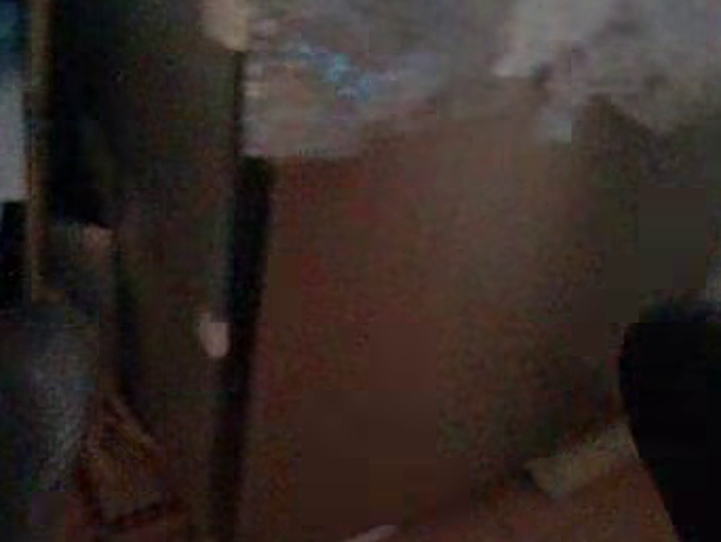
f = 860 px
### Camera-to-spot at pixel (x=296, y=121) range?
19.4 in.

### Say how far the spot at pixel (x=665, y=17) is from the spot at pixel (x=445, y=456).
20.7 in.

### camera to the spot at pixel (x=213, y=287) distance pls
25.6 in.

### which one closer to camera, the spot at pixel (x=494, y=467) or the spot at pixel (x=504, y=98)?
The spot at pixel (x=504, y=98).

